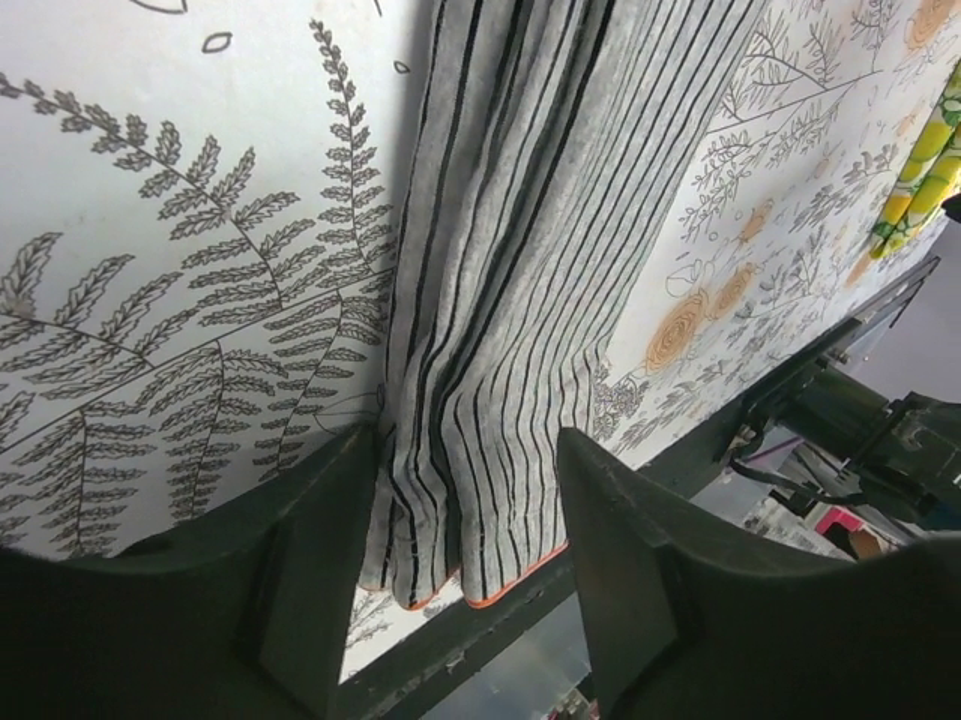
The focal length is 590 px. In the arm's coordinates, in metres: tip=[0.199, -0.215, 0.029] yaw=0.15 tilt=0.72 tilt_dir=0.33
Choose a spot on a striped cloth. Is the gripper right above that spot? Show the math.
Striped cloth: at (568, 108)
Where the gripper would land: (448, 423)
Error right in the picture ≈ 0.029 m
Error up in the picture ≈ 0.074 m
Picture right, in the arm's axes = (cos(yaw), sin(yaw)) = (cos(0.15), sin(0.15)) = (0.989, 0.149)
Picture up, in the arm's axes = (-sin(yaw), cos(yaw)) = (-0.149, 0.989)
Move = error right × picture right + error up × picture up = 0.029 × (0.989, 0.149) + 0.074 × (-0.149, 0.989) = (0.018, 0.078) m
Target = tip + move = (0.199, -0.215) + (0.018, 0.078) = (0.217, -0.137) m
Distance to move = √(0.018² + 0.078²) = 0.080 m
Lined up (within 0.02 m)? 0.080 ≥ 0.02, so no
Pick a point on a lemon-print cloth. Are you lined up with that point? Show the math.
Lemon-print cloth: at (928, 173)
Where the gripper would land: (448, 423)
Error right in the picture ≈ 0.358 m
Error up in the picture ≈ -0.038 m, after correcting for the viewing angle (in raw pixels, the point is above the landing spot)
Picture right, in the arm's axes = (cos(yaw), sin(yaw)) = (cos(0.15), sin(0.15)) = (0.989, 0.149)
Picture up, in the arm's axes = (-sin(yaw), cos(yaw)) = (-0.149, 0.989)
Move = error right × picture right + error up × picture up = 0.358 × (0.989, 0.149) + (-0.038) × (-0.149, 0.989) = (0.360, 0.016) m
Target = tip + move = (0.199, -0.215) + (0.360, 0.016) = (0.559, -0.199) m
Distance to move = √(0.360² + 0.016²) = 0.360 m
Lined up (within 0.02 m)? 0.360 ≥ 0.02, so no
